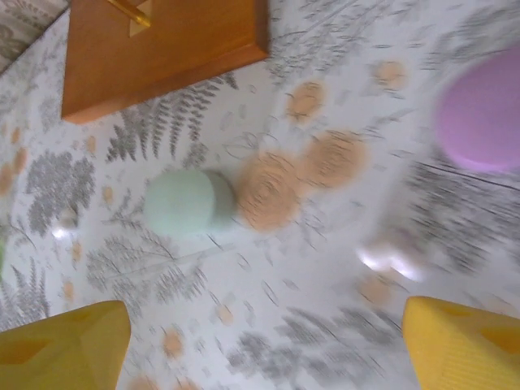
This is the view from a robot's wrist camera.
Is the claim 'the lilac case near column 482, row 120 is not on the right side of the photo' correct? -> No
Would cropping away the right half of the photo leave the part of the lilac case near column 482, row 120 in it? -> No
